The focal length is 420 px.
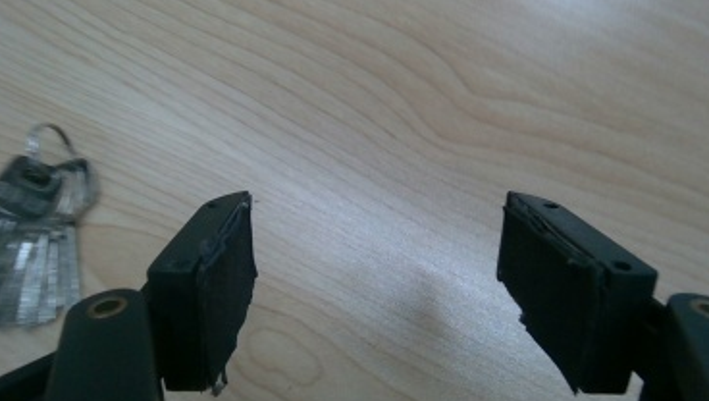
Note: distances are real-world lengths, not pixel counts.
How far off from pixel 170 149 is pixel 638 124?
0.592ft

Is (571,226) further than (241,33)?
No

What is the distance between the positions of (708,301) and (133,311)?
8.8 centimetres

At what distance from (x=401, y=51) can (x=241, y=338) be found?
4.95 inches

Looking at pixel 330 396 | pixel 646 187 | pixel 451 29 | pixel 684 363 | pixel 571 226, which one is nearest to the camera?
pixel 684 363

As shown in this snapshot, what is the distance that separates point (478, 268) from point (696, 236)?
0.266 feet

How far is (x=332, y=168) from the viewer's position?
152 mm

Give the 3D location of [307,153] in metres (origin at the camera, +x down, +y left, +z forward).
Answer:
(-0.017, 0.018, 0.154)

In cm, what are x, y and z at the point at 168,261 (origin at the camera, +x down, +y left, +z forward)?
(1.0, 3.1, 6.8)

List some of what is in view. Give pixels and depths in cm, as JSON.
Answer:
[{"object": "keys", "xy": [24, 245], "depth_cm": 12.9}]

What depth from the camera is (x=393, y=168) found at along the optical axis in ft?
0.504

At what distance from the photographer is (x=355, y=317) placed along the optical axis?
0.134 metres

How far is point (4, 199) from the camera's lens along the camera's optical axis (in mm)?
130

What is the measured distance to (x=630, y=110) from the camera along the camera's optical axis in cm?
17.0

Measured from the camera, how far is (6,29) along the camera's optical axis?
0.166 meters

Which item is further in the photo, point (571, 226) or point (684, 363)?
point (571, 226)

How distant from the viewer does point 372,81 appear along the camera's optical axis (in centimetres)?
16.7

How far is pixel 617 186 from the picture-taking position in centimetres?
15.7
